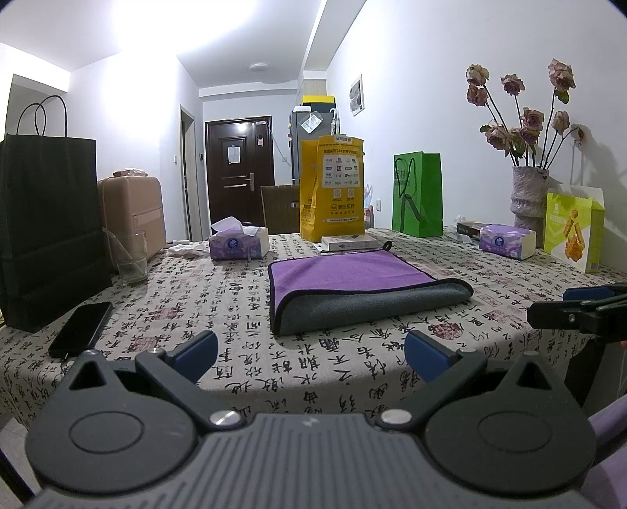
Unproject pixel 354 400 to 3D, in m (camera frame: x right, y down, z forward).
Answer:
(0.042, 0.135, 0.259)

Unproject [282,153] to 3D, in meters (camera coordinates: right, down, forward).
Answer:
(-0.506, -1.850, 4.781)

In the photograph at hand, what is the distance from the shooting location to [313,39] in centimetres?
258.9

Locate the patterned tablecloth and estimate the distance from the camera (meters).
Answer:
[219,313], 0.408 meters

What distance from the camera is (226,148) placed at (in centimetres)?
470.1

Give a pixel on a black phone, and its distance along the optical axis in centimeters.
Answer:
[80,329], 31.8 centimeters

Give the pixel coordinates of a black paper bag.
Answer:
(46, 231)

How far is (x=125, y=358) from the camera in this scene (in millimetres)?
283

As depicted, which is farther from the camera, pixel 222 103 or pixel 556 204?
pixel 222 103

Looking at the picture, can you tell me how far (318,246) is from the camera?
2.582 feet

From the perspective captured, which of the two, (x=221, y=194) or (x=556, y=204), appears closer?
(x=556, y=204)

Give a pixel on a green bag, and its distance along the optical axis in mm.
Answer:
(417, 194), 854 mm

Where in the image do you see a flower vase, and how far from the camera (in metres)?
(529,196), 0.656 metres

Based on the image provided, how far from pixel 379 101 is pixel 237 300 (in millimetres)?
2105

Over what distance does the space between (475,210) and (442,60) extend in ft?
2.579

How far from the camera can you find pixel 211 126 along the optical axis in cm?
456.6

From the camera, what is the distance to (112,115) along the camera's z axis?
93.27 inches

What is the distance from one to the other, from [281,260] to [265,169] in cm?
457.2

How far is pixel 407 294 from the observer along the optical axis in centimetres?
38.4

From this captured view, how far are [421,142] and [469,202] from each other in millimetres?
542

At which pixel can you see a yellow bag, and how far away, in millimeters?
(333,188), 804 millimeters

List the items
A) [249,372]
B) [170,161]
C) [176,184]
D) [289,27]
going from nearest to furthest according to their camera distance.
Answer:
[249,372]
[289,27]
[170,161]
[176,184]

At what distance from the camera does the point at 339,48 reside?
8.979 feet
